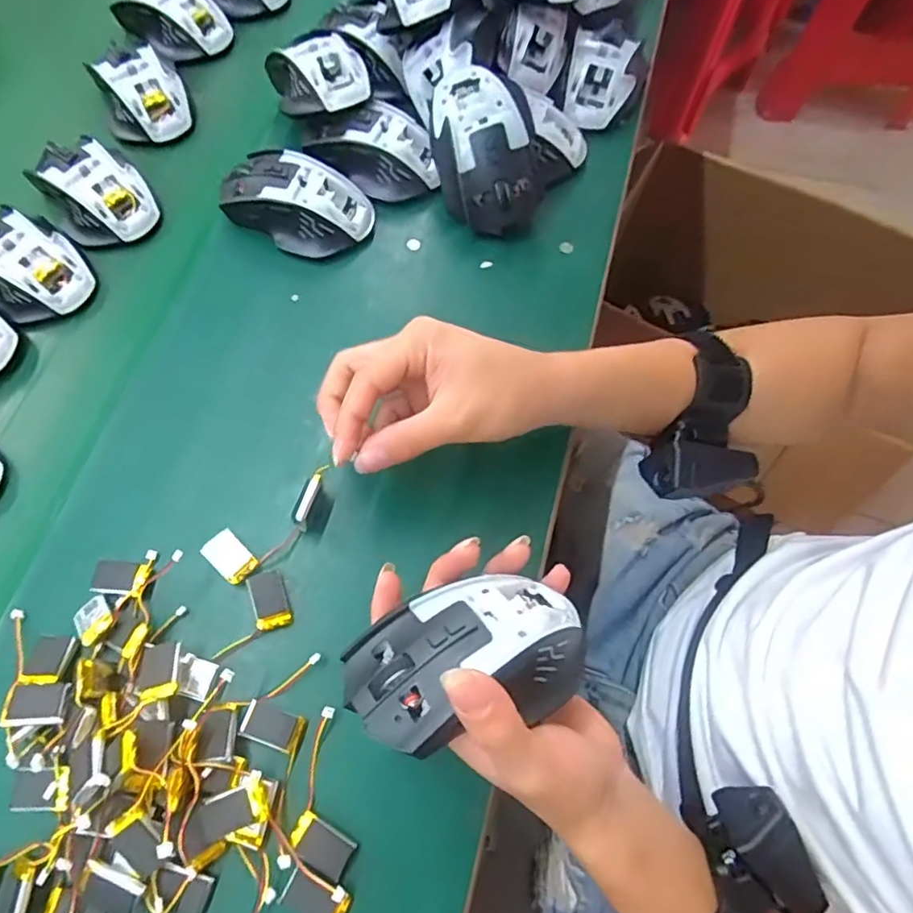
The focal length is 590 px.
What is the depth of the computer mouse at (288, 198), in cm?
44.6
